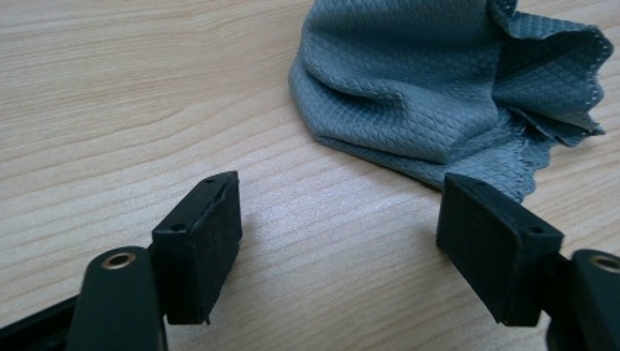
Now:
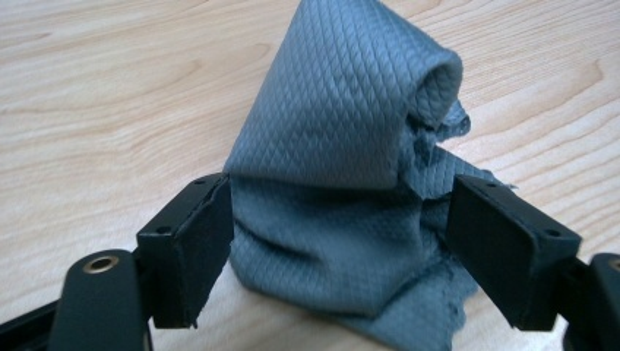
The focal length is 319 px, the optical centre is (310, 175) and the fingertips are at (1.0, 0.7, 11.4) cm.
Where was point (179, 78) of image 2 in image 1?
out of view
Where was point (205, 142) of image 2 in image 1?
[276, 30]
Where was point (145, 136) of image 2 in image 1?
[221, 22]
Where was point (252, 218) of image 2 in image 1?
[329, 70]
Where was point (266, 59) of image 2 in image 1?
out of view
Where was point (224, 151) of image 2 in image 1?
[295, 36]
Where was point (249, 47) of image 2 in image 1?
out of view
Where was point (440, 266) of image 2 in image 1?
[510, 138]
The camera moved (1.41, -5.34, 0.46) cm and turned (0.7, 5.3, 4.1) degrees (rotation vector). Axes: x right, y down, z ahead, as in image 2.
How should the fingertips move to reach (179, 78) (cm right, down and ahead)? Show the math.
In image 1: out of view, so can't triangulate
Depth ≈ 17.4 cm
Right of the camera = (x − centre x) × depth ÷ focal length = (179 − 310) × 17.4 ÷ 319 = -7.1 cm
Down from the camera = (y − centre y) × depth ÷ focal length = (78 − 175) × 17.4 ÷ 319 = -5.3 cm
From the fingertips = (right, down, depth) − fingertips = (-7.1, -5.3, 17.4) − (1.0, 0.7, 11.4) = (-8.1, -6.0, 6.0) cm
Between the fingers? no
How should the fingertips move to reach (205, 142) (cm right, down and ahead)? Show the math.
In image 1: (276, 30)
Lens distortion: small
With the camera's turn undone = (276, 30) rotated by (-0.7, -5.3, -4.1) degrees = (236, 36)
Disparity in y = 36 − 142 = -106 px
Pixels from centre = 36 − 175 = -139 px
Depth = (focal length × move down − pixels from centre × move ahead) ÷ disparity = (319 × (-5.34) − (-139) × 0.46) ÷ (-106) = (-1703.46 − (-63.94)) ÷ (-106) = -1639.52 ÷ (-106) = 15.5 cm
Right of the camera = (x − centre x) × depth ÷ focal length = (205 − 310) × 15.5 ÷ 319 = -5.1 cm
Down from the camera = (y − centre y) × depth ÷ focal length = (142 − 175) × 15.5 ÷ 319 = -1.6 cm
From the fingertips = (right, down, depth) − fingertips = (-5.1, -1.6, 15.5) − (1.0, 0.7, 11.4) = (-6.1, -2.3, 4.1) cm
Between the fingers? no
